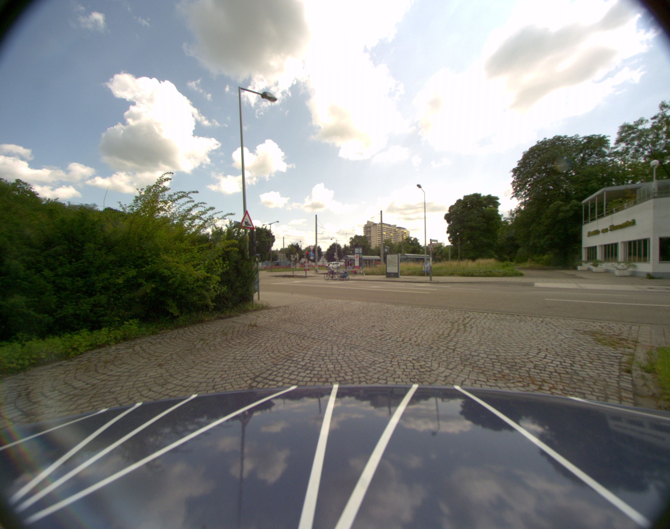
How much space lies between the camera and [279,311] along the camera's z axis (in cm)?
843

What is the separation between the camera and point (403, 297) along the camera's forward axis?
11.1m

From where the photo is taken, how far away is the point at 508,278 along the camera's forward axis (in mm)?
19390

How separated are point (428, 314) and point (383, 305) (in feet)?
6.66

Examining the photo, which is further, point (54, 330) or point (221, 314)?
point (221, 314)

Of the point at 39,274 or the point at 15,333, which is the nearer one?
the point at 15,333

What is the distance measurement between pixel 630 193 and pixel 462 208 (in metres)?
46.8

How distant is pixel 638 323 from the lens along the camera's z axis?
20.5ft

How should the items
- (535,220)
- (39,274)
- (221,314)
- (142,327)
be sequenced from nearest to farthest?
1. (39,274)
2. (142,327)
3. (221,314)
4. (535,220)

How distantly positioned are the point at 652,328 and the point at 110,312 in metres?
12.7

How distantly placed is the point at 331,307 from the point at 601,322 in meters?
7.77

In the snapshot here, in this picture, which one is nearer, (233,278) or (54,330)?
(54,330)

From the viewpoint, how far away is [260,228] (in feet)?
198

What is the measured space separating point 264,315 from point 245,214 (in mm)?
3946

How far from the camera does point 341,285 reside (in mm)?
17603

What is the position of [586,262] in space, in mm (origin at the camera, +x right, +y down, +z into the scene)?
(26398, -530, 24837)

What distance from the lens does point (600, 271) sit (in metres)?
19.9

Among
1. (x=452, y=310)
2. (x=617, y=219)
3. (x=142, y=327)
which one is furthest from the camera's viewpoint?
(x=617, y=219)

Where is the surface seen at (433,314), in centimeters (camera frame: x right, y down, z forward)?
(319, 157, 769)

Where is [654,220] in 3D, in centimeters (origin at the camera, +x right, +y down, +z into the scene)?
(1932, -284, 1430)

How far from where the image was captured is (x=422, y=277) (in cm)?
2370

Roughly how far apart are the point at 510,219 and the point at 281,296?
57.9 metres

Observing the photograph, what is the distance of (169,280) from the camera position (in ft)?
19.4
